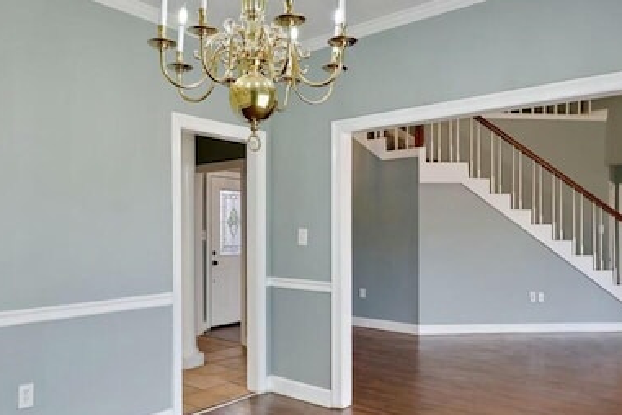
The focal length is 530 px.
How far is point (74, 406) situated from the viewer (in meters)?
2.89

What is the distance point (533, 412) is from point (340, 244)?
187cm

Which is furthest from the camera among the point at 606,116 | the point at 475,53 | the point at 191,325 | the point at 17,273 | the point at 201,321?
the point at 606,116

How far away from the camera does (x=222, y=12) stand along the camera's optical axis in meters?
3.61

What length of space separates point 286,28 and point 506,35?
189cm

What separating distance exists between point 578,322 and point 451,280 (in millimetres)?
1700

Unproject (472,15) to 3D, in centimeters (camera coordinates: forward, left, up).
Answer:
(344, -97, 115)

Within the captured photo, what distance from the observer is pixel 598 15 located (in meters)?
3.00

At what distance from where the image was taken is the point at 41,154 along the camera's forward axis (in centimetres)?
285

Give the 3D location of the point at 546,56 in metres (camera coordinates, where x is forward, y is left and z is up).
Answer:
(3.15, -1.30, 0.83)

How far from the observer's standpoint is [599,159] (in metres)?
8.53

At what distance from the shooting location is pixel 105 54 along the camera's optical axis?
322cm

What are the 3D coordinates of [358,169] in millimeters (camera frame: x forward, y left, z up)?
(7639, -649, 518)

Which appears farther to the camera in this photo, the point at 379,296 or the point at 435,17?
the point at 379,296

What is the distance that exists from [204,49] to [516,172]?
673cm

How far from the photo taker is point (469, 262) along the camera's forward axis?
275 inches

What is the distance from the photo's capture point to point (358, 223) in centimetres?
759

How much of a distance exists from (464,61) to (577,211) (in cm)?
516

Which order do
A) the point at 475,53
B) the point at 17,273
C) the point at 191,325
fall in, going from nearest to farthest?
the point at 17,273
the point at 475,53
the point at 191,325

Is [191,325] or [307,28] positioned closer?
[307,28]

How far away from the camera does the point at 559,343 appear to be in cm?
623

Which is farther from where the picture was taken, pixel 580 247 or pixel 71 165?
pixel 580 247

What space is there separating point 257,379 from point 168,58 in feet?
8.28
